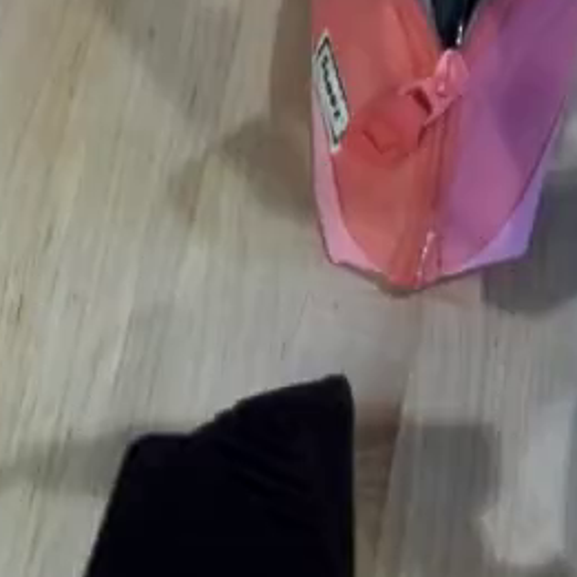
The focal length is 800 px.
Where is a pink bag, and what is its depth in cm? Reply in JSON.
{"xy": [436, 116], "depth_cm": 22.3}
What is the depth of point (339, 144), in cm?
27.5
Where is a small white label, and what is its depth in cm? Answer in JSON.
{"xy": [328, 89], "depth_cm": 27.8}
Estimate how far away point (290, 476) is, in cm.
10.2
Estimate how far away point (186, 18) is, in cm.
32.4
